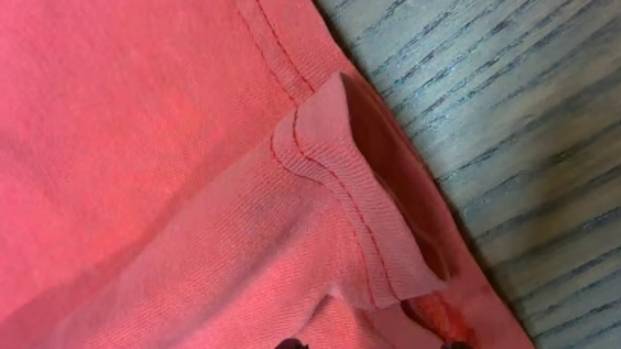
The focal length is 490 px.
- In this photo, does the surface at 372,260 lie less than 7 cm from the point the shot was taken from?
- No.
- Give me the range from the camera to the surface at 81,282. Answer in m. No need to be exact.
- About 0.17 m from the camera.
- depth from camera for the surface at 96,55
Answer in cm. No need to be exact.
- 15 cm.
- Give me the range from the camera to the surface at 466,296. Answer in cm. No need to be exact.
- Close to 12 cm.
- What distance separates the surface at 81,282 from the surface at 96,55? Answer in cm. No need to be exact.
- Best guess: 7 cm.
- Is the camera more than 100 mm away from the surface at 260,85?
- Yes.
